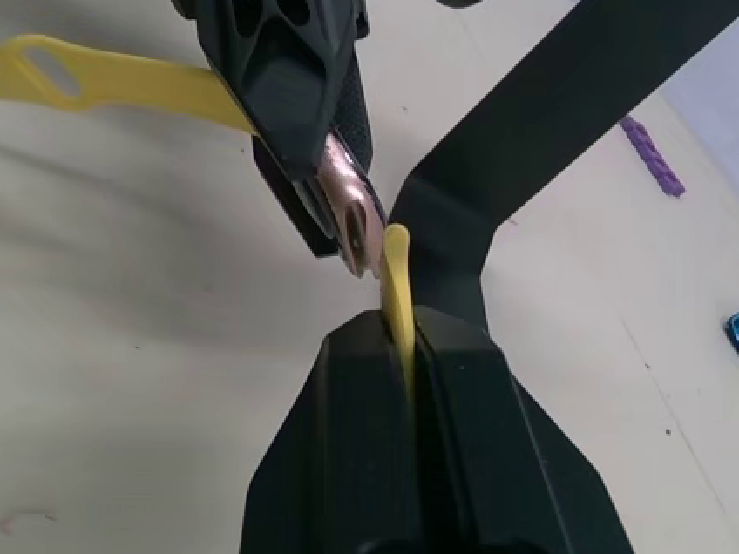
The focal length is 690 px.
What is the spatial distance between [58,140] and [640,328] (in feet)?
1.028

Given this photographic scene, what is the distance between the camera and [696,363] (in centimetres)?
40.5

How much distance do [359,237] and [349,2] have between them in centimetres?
4.2

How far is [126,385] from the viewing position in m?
0.165

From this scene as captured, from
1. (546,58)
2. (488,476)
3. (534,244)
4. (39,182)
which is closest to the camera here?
(488,476)

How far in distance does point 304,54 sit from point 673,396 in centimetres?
31.3

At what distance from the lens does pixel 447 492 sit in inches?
2.56

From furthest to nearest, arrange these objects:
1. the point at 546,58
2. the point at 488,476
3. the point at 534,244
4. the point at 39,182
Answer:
the point at 534,244, the point at 546,58, the point at 39,182, the point at 488,476

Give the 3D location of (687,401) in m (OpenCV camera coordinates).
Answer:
(0.165, 0.065, 0.364)

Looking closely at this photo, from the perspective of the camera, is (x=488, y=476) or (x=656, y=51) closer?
(x=488, y=476)

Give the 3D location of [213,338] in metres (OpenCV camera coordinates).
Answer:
(-0.044, 0.018, 0.191)

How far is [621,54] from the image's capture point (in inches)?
9.40

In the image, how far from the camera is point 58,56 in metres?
0.130

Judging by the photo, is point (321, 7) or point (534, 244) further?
point (534, 244)

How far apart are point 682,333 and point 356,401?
1.301 ft

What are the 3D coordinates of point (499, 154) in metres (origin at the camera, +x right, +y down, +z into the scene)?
(0.052, -0.049, 0.276)

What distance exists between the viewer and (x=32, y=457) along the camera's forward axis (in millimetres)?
141

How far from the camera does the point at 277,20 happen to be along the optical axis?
4.28 inches

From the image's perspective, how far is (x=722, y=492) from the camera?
32.7 centimetres

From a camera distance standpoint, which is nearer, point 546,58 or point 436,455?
point 436,455

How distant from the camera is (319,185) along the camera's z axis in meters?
0.120

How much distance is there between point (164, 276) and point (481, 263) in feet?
0.502

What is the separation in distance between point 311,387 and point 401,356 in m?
0.012
